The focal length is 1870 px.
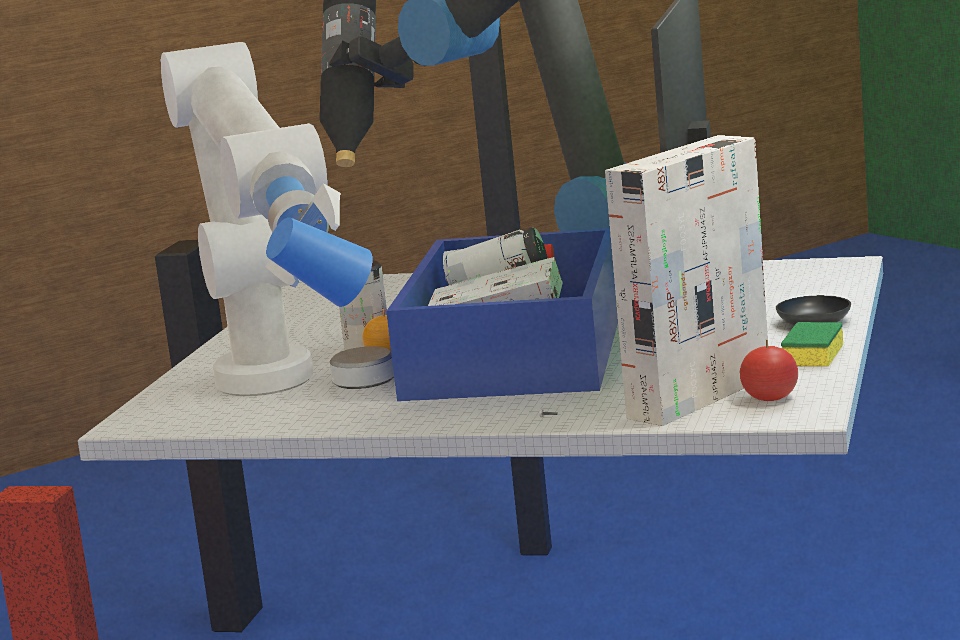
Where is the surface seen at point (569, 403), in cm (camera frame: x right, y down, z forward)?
(11.0, 10.3, 230.5)

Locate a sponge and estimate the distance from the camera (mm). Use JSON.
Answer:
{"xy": [814, 343], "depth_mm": 2337}

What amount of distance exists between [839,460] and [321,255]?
264.0cm

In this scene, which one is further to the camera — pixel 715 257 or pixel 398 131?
pixel 398 131

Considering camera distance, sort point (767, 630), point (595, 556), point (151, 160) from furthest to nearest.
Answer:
1. point (151, 160)
2. point (595, 556)
3. point (767, 630)

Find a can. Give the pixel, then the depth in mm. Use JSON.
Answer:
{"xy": [362, 367], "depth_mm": 2442}

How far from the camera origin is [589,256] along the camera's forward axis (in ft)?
8.776

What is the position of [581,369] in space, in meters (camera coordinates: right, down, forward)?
(0.127, 0.062, 2.337)

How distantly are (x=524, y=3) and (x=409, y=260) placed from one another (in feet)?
9.331

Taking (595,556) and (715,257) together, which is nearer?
(715,257)

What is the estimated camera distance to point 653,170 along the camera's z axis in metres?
2.120

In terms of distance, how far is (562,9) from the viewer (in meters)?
2.724

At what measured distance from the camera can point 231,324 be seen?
2.485m

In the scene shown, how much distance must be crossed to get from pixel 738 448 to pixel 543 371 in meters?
0.304

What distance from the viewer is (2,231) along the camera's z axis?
4.860 m

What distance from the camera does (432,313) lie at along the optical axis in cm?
234.5

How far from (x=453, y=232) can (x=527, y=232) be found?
3.133 meters

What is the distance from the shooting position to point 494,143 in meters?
3.836

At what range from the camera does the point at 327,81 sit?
3039 millimetres
